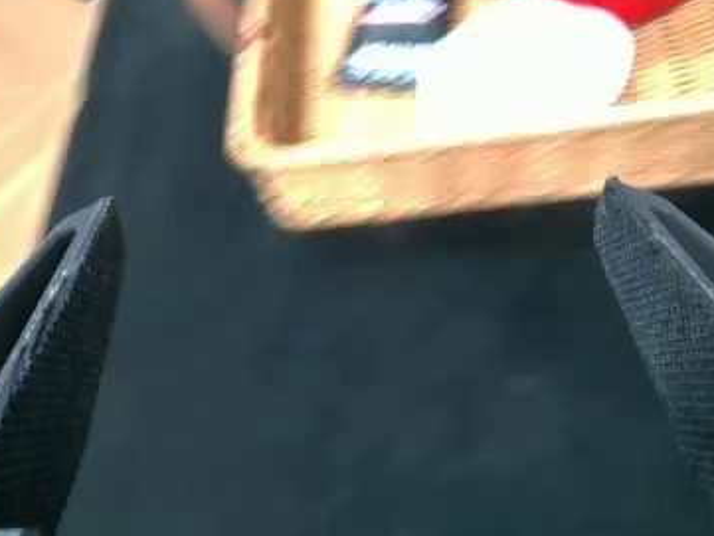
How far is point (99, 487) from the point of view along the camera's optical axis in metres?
0.347

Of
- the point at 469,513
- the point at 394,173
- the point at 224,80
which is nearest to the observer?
the point at 469,513

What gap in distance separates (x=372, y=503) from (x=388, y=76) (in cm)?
25.5

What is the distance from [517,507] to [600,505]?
0.035 metres

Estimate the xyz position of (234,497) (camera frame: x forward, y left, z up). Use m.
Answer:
(0.328, 0.063, -0.117)

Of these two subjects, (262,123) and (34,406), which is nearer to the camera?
(34,406)

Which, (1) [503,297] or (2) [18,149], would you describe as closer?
(1) [503,297]

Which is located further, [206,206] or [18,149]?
[18,149]

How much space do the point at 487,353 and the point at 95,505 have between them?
0.225 metres

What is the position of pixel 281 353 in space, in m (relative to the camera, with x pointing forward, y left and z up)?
(0.360, 0.043, -0.047)

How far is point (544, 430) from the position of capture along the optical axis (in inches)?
12.25

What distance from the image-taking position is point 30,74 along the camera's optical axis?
72.51 inches

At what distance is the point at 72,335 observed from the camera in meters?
0.091

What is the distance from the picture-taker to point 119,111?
1.567 ft

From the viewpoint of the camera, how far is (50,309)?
0.288 ft

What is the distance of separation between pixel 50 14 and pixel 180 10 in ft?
5.845

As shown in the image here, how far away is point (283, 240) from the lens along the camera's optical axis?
39.3cm

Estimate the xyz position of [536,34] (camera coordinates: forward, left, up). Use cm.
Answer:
(35.6, -10.0, 13.0)

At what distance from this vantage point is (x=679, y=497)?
28.7cm

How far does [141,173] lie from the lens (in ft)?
1.454

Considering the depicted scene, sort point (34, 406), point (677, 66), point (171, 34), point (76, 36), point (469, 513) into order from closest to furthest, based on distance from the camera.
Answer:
1. point (34, 406)
2. point (469, 513)
3. point (677, 66)
4. point (171, 34)
5. point (76, 36)

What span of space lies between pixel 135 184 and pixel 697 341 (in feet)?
1.337

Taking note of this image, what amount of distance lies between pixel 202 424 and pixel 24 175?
1.573 m
